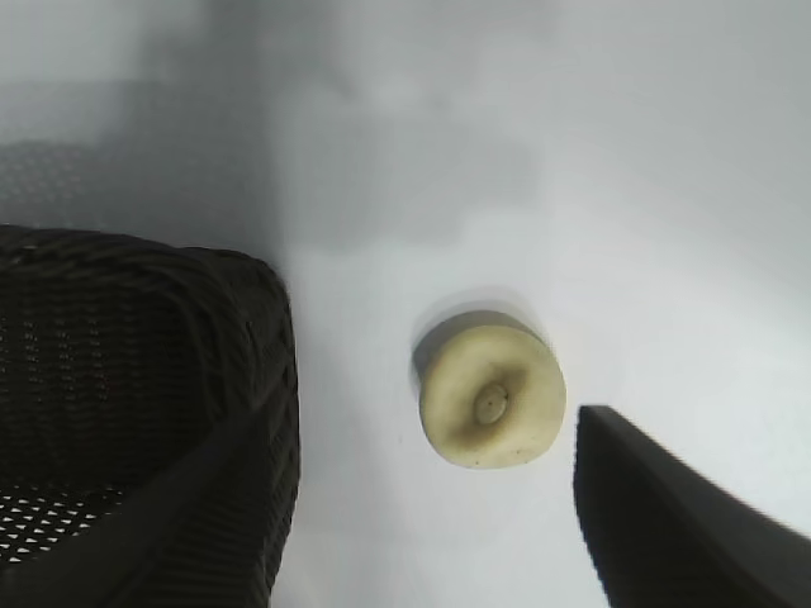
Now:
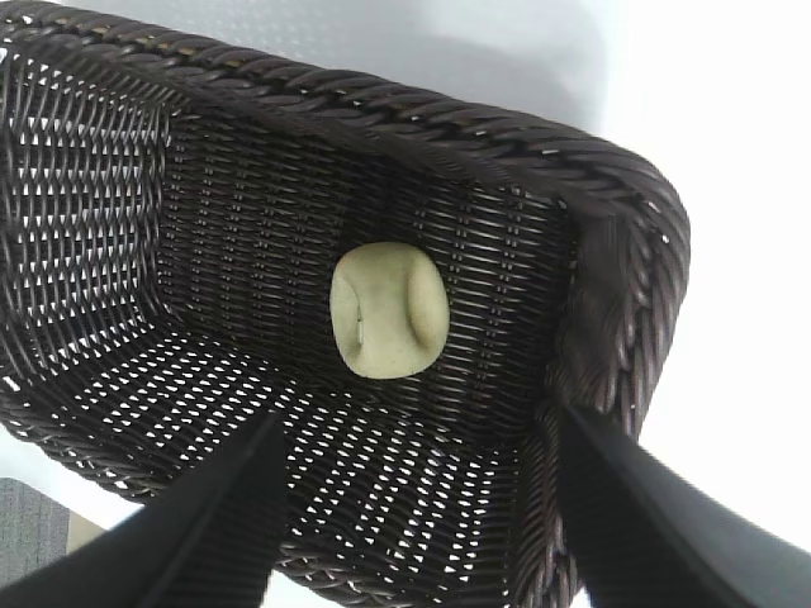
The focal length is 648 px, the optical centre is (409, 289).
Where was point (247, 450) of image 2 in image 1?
on the gripper
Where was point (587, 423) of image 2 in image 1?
on the gripper
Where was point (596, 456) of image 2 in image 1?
on the gripper
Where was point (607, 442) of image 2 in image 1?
on the gripper
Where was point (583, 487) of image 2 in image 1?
on the gripper
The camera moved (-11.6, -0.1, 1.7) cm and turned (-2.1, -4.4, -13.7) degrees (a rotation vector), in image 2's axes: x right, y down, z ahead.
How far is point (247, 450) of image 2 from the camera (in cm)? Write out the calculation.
Match in image 1: it moves with the camera, so can't triangulate
Estimated depth ≈ 11.0 cm
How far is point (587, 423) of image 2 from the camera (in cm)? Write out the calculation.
Match in image 1: it moves with the camera, so can't triangulate
Estimated depth ≈ 10.9 cm
